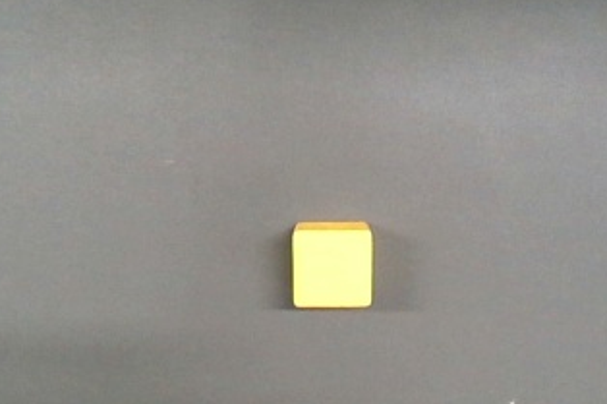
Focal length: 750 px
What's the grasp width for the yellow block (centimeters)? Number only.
5.0
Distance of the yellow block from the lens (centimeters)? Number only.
47.1
